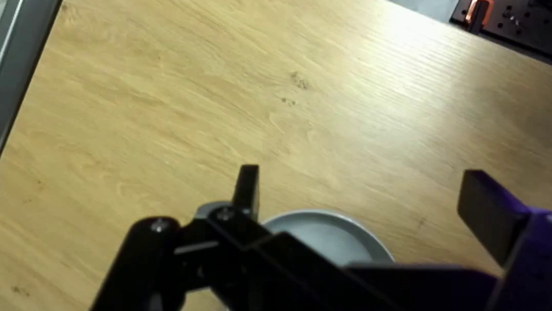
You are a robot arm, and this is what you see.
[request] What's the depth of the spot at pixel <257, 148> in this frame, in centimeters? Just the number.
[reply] 43.3
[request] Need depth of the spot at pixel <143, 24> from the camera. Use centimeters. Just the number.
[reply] 44.6
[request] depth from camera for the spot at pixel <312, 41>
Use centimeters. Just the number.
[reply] 40.6
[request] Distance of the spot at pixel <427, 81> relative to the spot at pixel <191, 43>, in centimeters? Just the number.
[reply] 26.5
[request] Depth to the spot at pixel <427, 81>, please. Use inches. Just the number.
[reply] 15.1
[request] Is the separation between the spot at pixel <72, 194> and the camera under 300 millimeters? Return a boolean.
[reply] False
